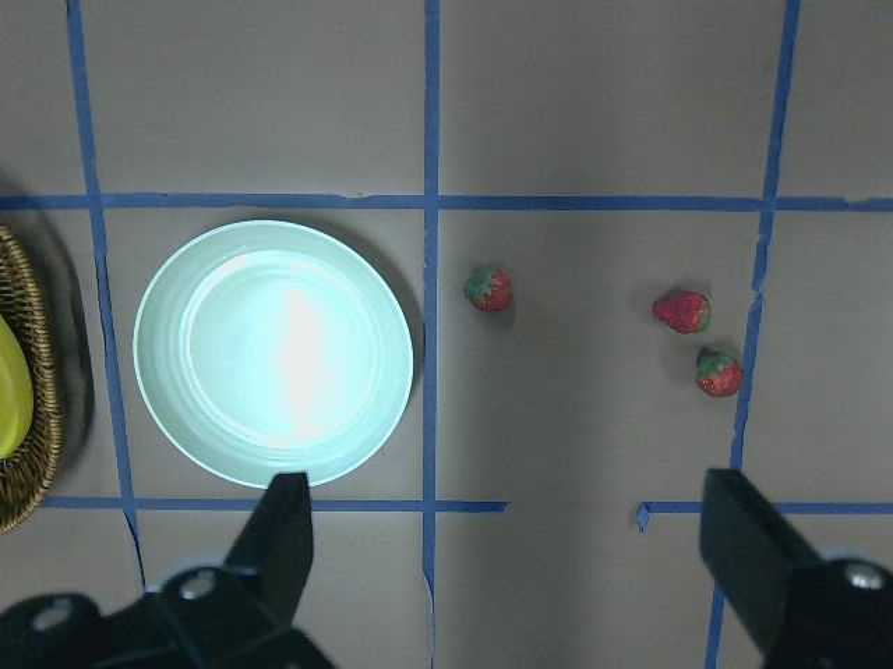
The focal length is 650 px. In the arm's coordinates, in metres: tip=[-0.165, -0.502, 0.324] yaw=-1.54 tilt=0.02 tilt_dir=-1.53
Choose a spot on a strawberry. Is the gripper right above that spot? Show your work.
Strawberry: pixel (489, 286)
Going straight down, the gripper lands at: (476, 300)
Error right in the image ~ 0.008 m
Error up in the image ~ 0.010 m
Image right, in the arm's axes = (cos(yaw), sin(yaw)) = (cos(-1.54), sin(-1.54)) = (0.031, -1.000)
Image up, in the arm's axes = (-sin(yaw), cos(yaw)) = (1.000, 0.031)
Move = error right * image right + error up * image up = 0.008 * (0.031, -1.000) + 0.010 * (1.000, 0.031) = (0.010, -0.008) m
Target = tip + move = (-0.165, -0.502) + (0.010, -0.008) = (-0.155, -0.510) m
Distance to move = sqrt(0.010**2 + (-0.008)**2) = 0.013 m
Lined up (within 0.02 m)? 0.013 < 0.02, so yes
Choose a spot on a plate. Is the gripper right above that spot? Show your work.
Plate: pixel (274, 347)
Going straight down, the gripper lands at: (476, 300)
Error right in the image ~ -0.147 m
Error up in the image ~ -0.035 m
Image right, in the arm's axes = (cos(yaw), sin(yaw)) = (cos(-1.54), sin(-1.54)) = (0.031, -1.000)
Image up, in the arm's axes = (-sin(yaw), cos(yaw)) = (1.000, 0.031)
Move = error right * image right + error up * image up = -0.147 * (0.031, -1.000) + (-0.035) * (1.000, 0.031) = (-0.040, 0.146) m
Target = tip + move = (-0.165, -0.502) + (-0.040, 0.146) = (-0.205, -0.356) m
Distance to move = sqrt((-0.040)**2 + 0.146**2) = 0.151 m
Lined up (within 0.02 m)? 0.151 >= 0.02, so no
